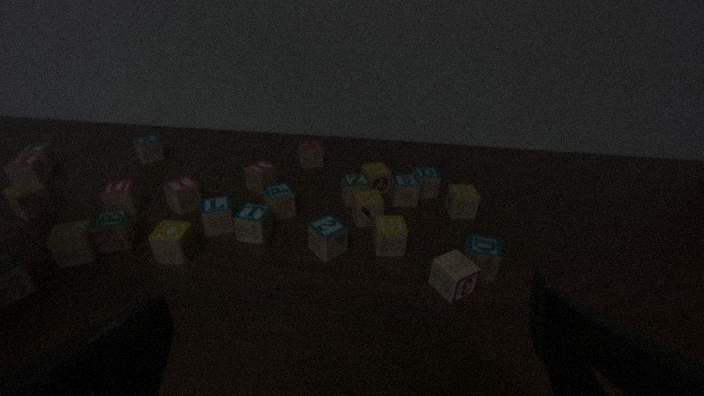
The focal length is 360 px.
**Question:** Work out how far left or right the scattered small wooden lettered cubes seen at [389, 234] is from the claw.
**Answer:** Right by 3.9 cm.

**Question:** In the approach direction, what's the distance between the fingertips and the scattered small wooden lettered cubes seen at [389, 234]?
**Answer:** Roughly 23.0 cm.

